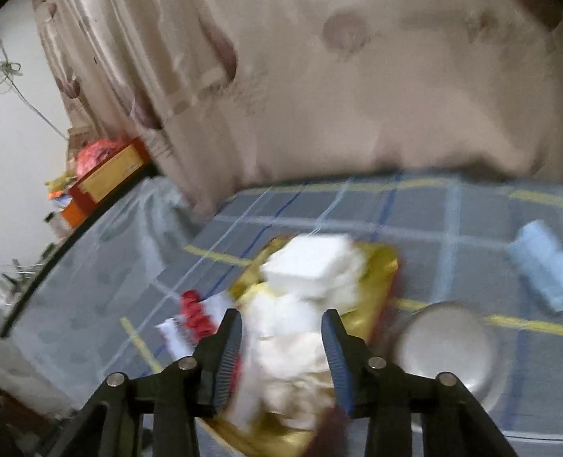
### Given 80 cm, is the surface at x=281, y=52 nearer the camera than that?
yep

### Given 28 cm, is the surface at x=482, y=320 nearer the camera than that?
yep

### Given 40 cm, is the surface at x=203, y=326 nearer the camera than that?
yep

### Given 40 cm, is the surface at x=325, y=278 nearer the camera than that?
yep

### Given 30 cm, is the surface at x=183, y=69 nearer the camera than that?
nope

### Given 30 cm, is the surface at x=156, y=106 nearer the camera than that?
nope

